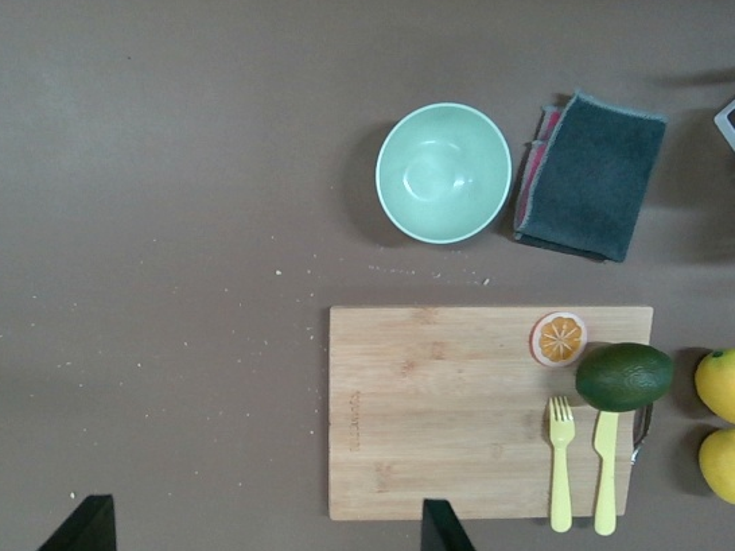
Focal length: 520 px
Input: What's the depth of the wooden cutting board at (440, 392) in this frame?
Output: 0.541 metres
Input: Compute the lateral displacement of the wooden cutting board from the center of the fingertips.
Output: Right by 0.153 metres
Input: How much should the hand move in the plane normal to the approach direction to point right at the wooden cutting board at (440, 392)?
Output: Right by 0.153 metres, then down by 0.058 metres
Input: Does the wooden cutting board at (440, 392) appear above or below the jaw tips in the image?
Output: Above
